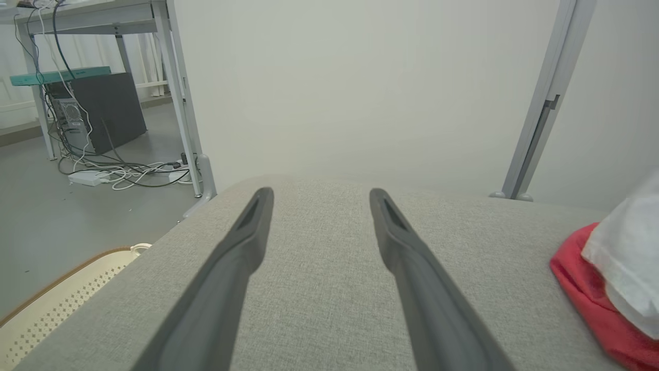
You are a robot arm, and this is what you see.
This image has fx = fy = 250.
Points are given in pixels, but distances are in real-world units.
From point [77, 41] to point [161, 254] it is 2992 mm.
The depth of point [411, 136] is 679 mm.
Between point [316, 272] and point [365, 272], the distance is 50 mm.
Point [602, 23] lies at a distance from point [411, 136] of about 446 mm.
Comparing how far point [602, 23] and point [77, 41] are from the camera, the nearer is point [602, 23].
As for point [208, 196] and point [316, 272], the farther away is point [208, 196].
